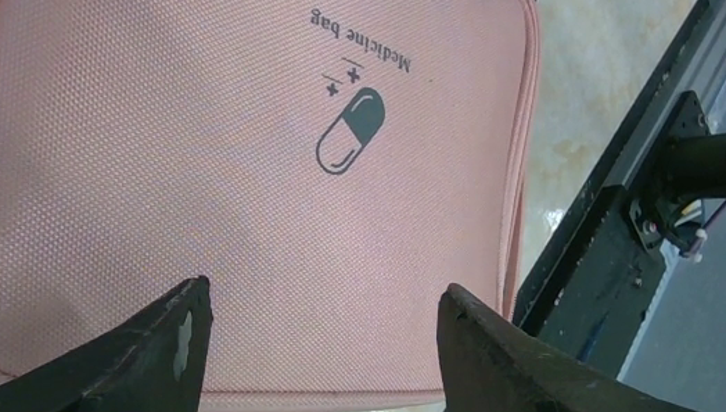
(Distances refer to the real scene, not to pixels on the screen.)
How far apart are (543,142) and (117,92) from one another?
390 millimetres

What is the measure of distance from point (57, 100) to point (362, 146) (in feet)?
0.380

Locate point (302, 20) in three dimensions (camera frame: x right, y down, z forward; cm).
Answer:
(-2.3, -6.9, 22.4)

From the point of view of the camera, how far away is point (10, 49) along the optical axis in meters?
0.163

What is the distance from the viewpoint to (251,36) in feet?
0.682

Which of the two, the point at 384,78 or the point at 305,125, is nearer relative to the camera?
the point at 305,125

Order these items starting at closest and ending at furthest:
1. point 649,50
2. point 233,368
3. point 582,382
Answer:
point 582,382
point 233,368
point 649,50

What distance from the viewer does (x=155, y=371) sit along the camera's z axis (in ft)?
0.325

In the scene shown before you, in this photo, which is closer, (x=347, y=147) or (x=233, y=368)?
(x=233, y=368)

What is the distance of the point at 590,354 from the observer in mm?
524

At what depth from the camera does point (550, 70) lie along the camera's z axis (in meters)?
0.510

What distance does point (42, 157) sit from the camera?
0.541 ft

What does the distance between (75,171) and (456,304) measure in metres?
0.116

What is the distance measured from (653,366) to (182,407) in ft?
1.931

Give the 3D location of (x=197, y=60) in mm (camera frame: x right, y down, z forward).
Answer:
(-55, -48, 194)

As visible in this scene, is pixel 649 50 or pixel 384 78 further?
pixel 649 50

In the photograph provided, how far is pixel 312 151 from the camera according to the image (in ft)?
0.740

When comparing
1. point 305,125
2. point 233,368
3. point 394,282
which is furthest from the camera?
point 394,282

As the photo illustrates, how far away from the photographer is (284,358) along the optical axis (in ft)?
0.697

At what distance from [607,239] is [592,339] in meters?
0.090

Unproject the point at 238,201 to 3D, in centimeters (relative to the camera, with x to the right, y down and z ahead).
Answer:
(-4.3, -0.1, 20.4)

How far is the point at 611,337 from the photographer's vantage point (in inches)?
21.56

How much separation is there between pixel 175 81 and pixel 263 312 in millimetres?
84
